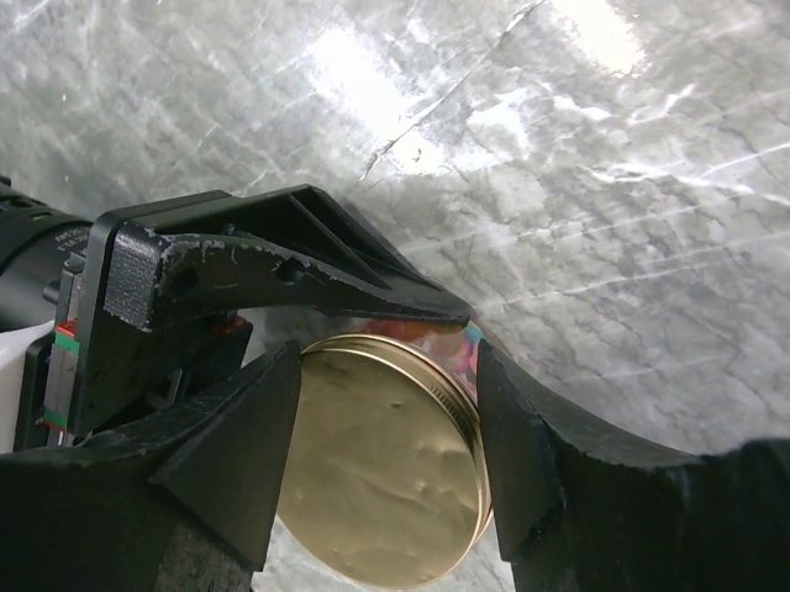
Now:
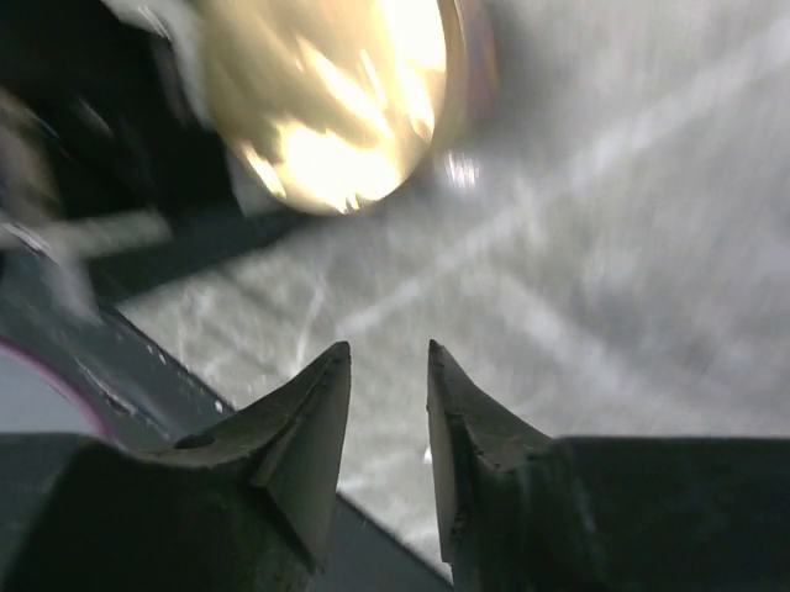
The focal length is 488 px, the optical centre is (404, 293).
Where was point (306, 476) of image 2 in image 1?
on the gripper
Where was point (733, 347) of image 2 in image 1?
out of view
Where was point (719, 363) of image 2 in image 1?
out of view
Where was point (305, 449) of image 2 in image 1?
on the gripper
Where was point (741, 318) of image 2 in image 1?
out of view
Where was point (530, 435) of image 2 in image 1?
on the gripper
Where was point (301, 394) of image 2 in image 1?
on the gripper
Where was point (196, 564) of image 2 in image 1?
on the gripper
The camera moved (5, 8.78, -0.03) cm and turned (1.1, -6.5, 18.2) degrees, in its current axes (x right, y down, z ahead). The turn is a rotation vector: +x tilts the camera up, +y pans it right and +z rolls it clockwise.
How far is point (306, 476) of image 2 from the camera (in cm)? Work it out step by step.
Match in image 1: it moves with the camera, so can't triangulate
Depth by eye: about 8.4 cm
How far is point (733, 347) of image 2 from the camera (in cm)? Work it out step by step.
Match in image 1: out of view, so can't triangulate
Depth by eye: about 17.8 cm
